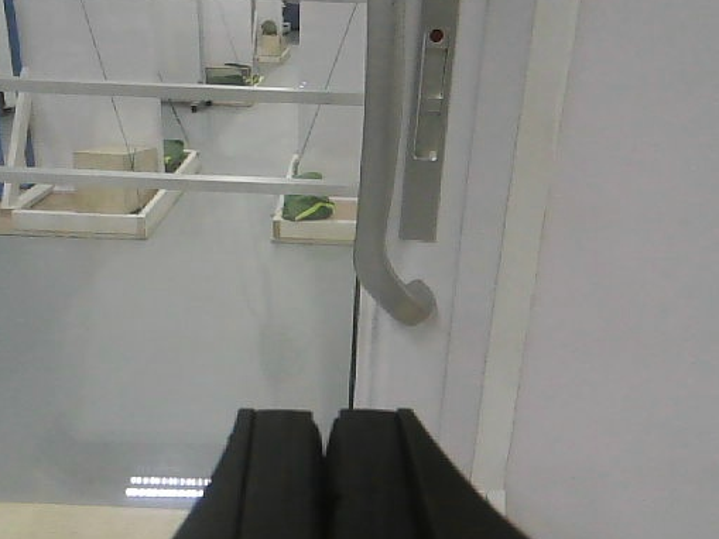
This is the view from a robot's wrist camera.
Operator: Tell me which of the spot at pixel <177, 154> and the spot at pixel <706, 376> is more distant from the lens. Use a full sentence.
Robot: Of the spot at pixel <177, 154> and the spot at pixel <706, 376>, the one with the larger depth is the spot at pixel <706, 376>.
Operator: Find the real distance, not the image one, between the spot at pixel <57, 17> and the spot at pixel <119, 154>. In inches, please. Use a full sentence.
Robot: The direct distance between the spot at pixel <57, 17> and the spot at pixel <119, 154> works out to 3.9 in.
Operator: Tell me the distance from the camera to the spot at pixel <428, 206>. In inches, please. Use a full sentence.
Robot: The range from the camera to the spot at pixel <428, 206> is 20.5 in.
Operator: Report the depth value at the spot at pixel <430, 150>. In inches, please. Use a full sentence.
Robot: By my estimate, the spot at pixel <430, 150> is 20.0 in from the camera.
